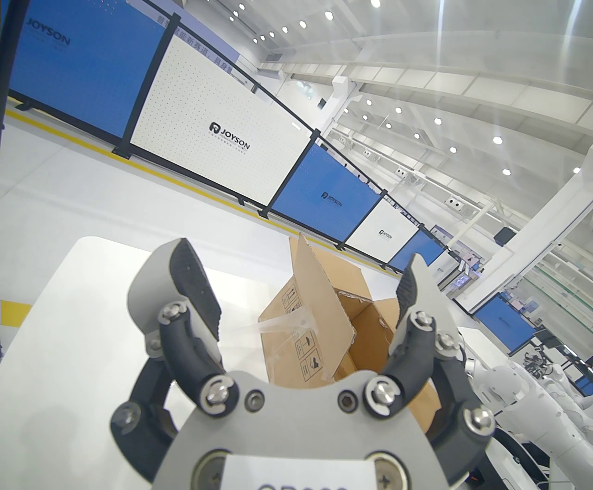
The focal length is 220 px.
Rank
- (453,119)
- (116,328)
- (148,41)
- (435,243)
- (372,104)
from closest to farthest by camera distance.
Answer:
1. (116,328)
2. (148,41)
3. (435,243)
4. (453,119)
5. (372,104)

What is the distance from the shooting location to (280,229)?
2.829m

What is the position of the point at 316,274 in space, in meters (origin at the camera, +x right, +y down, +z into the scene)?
(0.025, 0.049, 0.381)

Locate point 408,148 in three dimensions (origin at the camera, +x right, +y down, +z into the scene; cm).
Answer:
(455.4, -413.7, 936.4)

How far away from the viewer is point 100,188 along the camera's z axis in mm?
1412

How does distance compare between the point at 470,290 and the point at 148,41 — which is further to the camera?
the point at 470,290

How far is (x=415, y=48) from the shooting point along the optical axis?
7357 mm

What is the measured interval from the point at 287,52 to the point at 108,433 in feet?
41.538

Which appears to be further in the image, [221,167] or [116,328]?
[221,167]

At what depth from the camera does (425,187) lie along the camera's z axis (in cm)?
861.1

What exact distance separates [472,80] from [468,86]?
26.0 centimetres

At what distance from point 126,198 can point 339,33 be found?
11.247 metres

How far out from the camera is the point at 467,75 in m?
6.969

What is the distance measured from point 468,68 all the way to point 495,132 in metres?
2.270

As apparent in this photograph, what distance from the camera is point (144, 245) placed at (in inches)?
51.06

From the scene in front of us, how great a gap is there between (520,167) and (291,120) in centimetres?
904.5

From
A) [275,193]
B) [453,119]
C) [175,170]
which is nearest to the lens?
[175,170]

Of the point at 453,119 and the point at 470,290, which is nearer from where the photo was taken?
the point at 470,290

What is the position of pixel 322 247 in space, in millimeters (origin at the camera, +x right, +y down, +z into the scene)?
(300, 28, 3264)

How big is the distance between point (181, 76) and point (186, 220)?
116.3 centimetres

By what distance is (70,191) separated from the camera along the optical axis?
123.3 cm

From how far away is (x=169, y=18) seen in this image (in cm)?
146.5

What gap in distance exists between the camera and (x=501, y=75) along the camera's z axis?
19.782ft
